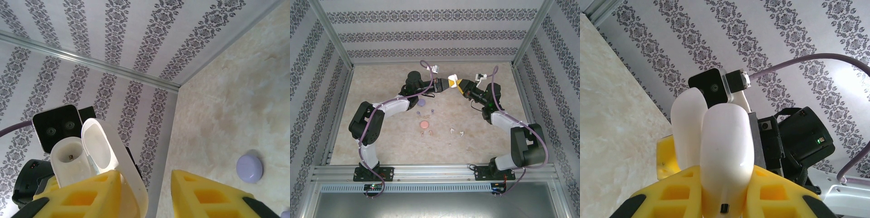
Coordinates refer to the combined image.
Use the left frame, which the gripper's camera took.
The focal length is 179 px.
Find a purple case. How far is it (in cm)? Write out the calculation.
Location: (249, 166)
Opposite edges: (236, 169), (263, 169)
Apparent size = 263 - 236 = 27 px
Actual size ≈ 4.5 cm
Depth = focal length × actual size / apparent size = 179 × 4.5 / 27 = 29.8 cm
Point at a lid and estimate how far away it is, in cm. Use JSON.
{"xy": [102, 145], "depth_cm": 9.9}
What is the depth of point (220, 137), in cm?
44.0
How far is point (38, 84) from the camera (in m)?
0.80
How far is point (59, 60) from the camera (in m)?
0.84
